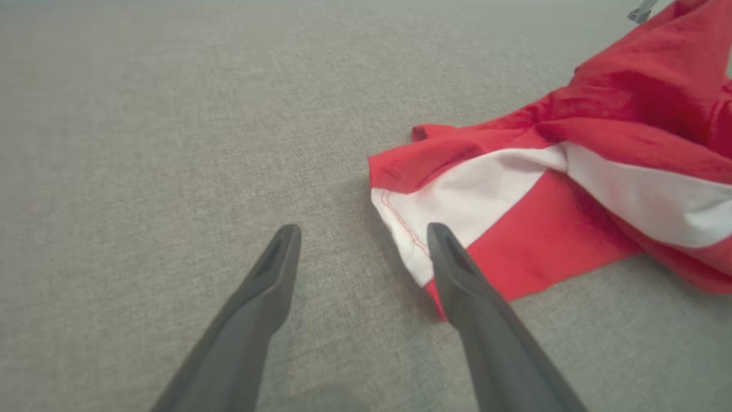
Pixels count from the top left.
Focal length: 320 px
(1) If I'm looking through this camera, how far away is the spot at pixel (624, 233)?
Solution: About 17 cm from the camera.
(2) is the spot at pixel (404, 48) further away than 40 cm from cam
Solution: Nope.
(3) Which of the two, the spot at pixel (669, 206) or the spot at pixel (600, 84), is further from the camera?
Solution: The spot at pixel (600, 84) is the more distant one.
